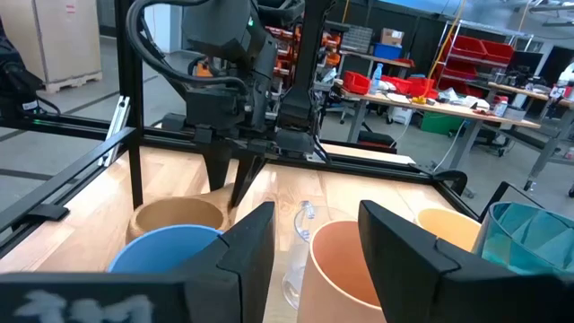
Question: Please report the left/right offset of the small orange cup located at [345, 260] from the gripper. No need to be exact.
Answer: Right: 0.03 m.

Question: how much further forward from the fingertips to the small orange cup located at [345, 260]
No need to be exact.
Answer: 0.08 m.

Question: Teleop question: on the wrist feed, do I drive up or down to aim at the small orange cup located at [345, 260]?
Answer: Down.

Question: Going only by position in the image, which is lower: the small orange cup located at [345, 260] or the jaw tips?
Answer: The small orange cup located at [345, 260].

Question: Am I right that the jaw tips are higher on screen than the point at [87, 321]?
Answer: Yes.

